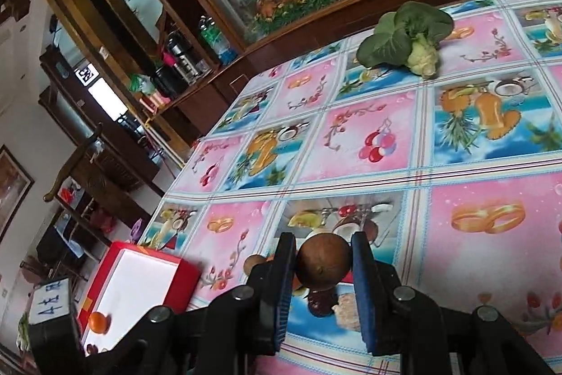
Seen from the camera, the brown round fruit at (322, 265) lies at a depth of 10.6 centimetres.
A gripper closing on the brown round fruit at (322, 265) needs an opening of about 2.2 centimetres.
